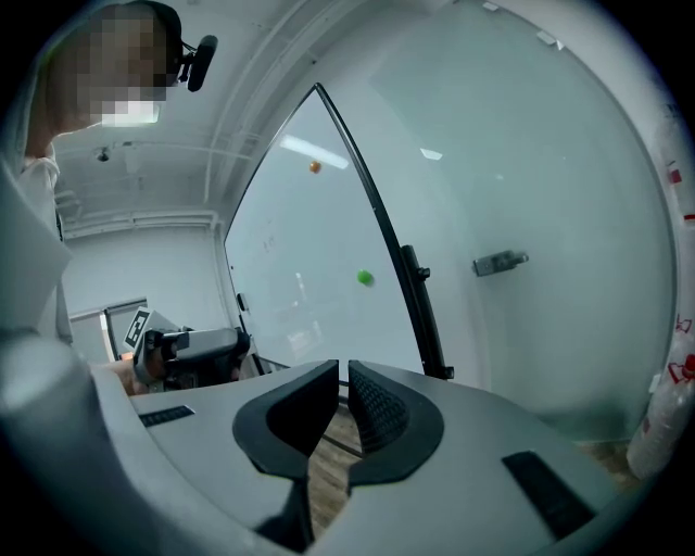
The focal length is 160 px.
Depth-wise, how much farther is the spot at pixel [193, 249] than the spot at pixel [355, 167]? [millimeters]
Answer:
1770 millimetres.
So how far away from us is the whiteboard at [303, 260] in this picture? [millimeters]
Answer:
469 millimetres.
Given the spot at pixel [415, 201] and the spot at pixel [237, 172], return the one farther from the camera.
Answer:
The spot at pixel [237, 172].
